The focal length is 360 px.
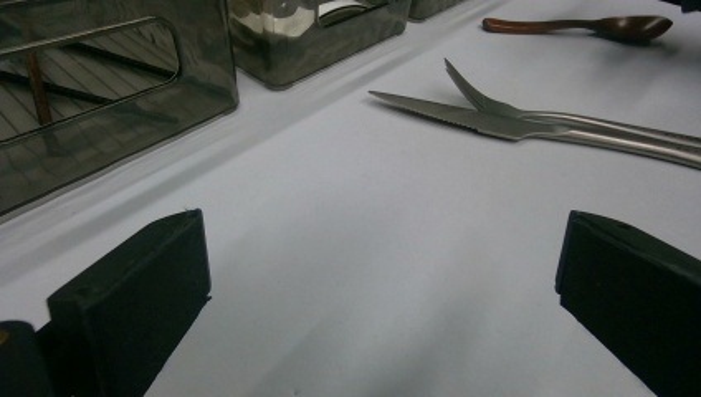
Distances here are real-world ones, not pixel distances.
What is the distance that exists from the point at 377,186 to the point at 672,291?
5.32 inches

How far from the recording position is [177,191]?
0.172 metres

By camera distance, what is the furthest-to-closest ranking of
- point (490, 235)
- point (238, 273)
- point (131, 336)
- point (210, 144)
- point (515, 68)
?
point (515, 68)
point (210, 144)
point (490, 235)
point (238, 273)
point (131, 336)

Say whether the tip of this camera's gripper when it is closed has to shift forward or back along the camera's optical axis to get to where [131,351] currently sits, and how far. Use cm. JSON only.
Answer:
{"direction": "back", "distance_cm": 5.4}

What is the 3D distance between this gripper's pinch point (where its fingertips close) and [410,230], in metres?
0.060

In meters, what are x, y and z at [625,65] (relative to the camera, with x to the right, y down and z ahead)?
(0.240, -0.117, 0.311)

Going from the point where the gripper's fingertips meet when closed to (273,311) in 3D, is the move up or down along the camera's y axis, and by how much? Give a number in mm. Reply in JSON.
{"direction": "down", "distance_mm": 36}

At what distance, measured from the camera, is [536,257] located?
16.8 centimetres

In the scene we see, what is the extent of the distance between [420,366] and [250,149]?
13.6 centimetres

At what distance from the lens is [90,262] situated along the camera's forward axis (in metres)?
0.144

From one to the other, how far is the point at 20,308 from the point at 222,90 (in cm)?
13.2

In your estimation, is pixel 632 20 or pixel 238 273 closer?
pixel 238 273

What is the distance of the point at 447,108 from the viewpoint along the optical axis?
0.228m

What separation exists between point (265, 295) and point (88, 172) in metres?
0.106

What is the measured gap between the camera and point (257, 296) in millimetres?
141

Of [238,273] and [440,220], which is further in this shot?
[440,220]

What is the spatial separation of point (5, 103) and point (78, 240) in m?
0.113

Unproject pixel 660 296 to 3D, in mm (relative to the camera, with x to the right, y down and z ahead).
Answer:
(55, 17, 63)

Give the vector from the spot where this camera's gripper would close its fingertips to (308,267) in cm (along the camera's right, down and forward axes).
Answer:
(-2.8, 2.2, 3.9)

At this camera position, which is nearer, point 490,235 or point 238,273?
point 238,273

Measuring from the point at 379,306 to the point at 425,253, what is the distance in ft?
0.113

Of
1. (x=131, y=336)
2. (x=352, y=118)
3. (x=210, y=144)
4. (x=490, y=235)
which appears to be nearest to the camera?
(x=131, y=336)

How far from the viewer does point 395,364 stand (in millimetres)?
130

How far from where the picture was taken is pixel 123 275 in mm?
59

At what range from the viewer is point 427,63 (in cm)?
27.8

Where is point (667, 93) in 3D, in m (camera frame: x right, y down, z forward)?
(0.252, -0.084, 0.284)

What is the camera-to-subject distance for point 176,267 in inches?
2.84
